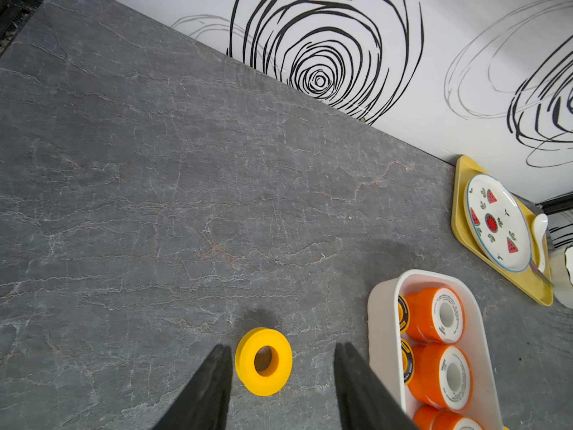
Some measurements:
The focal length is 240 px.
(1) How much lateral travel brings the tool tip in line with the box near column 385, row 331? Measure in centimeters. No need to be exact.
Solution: right: 13
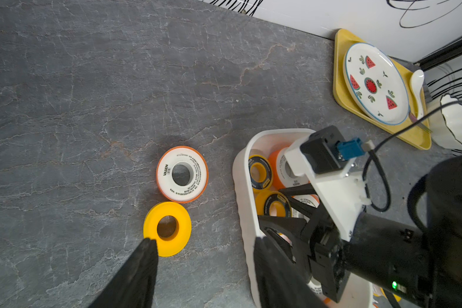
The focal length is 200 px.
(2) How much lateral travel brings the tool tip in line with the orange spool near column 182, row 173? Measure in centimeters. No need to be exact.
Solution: left: 3
